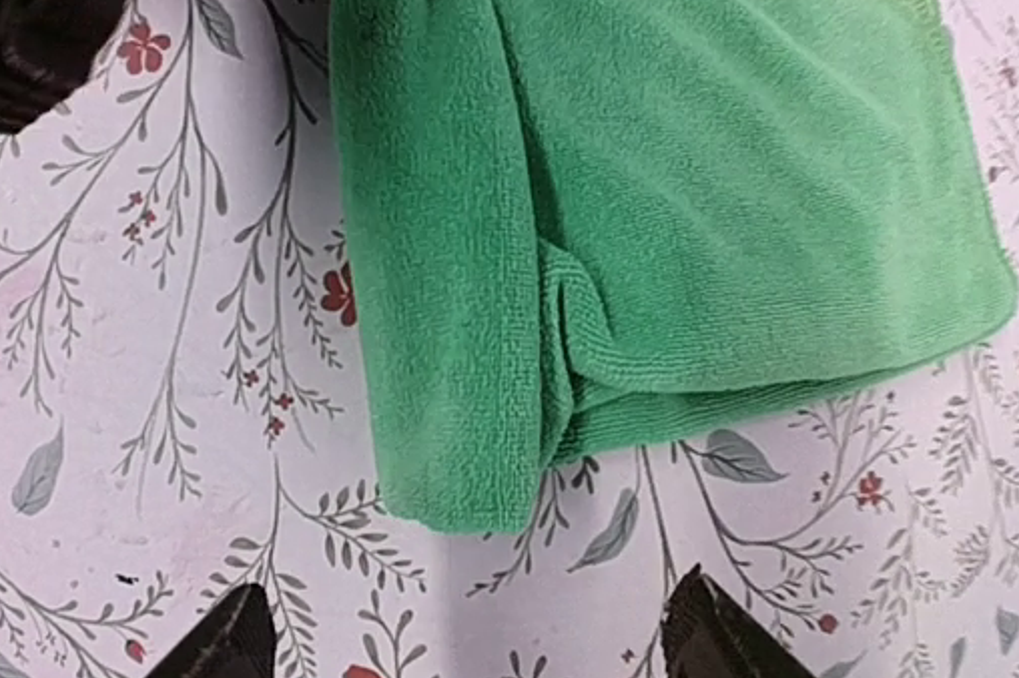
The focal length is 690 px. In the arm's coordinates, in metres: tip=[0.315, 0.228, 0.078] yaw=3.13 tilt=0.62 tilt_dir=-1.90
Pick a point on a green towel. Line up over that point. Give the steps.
Green towel: at (666, 191)
Spot straight below the gripper: (407, 517)
Error right in the image ≈ 0.064 m
Error up in the image ≈ 0.080 m
Image right, in the arm's axes = (cos(yaw), sin(yaw)) = (cos(3.13), sin(3.13)) = (-1.000, 0.012)
Image up, in the arm's axes = (-sin(yaw), cos(yaw)) = (-0.012, -1.000)
Move = error right × image right + error up × image up = 0.064 × (-1.000, 0.012) + 0.080 × (-0.012, -1.000) = (-0.065, -0.079) m
Goal = tip + move = (0.315, 0.228) + (-0.065, -0.079) = (0.250, 0.149) m
Length of the move = √((-0.065)² + (-0.079)²) = 0.102 m
Lined up before the move (within 0.02 m)? 0.102 ≥ 0.02, so no
